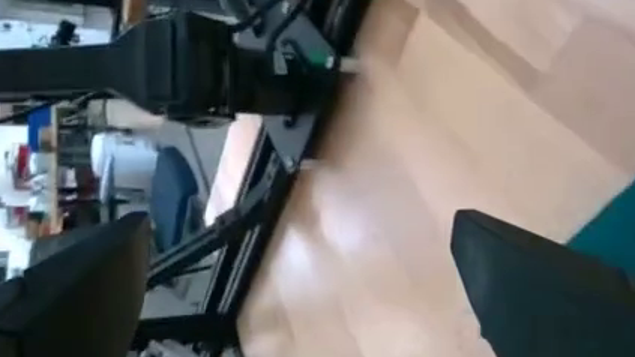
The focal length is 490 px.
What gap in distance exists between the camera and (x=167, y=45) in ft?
1.173

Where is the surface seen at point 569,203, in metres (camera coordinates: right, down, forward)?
(0.120, 0.011, 0.250)

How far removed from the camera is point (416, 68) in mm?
342

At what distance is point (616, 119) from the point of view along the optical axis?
0.231m

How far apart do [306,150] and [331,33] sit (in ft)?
0.342

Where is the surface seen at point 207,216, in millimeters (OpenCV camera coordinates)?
(-171, 59, 748)

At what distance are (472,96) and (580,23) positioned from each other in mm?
71

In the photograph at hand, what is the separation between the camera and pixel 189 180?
209.9cm

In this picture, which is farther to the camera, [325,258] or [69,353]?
[325,258]

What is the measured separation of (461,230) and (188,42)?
0.304 m

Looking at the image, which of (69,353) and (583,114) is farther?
(583,114)

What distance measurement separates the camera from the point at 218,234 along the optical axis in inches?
20.20

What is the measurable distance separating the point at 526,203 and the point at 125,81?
288mm

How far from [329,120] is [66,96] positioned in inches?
8.78

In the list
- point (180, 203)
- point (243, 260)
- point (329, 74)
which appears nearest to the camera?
point (329, 74)

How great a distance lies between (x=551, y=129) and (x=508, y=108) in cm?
2.8

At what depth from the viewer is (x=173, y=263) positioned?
51.8cm

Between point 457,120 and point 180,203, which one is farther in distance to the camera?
point 180,203

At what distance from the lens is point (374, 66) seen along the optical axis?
1.252 feet

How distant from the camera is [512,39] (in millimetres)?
275

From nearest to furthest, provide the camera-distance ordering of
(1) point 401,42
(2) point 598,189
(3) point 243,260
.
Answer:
(2) point 598,189, (1) point 401,42, (3) point 243,260

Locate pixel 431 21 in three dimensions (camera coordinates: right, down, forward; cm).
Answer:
(7.5, -10.4, 32.8)

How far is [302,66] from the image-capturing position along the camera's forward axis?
1.394ft
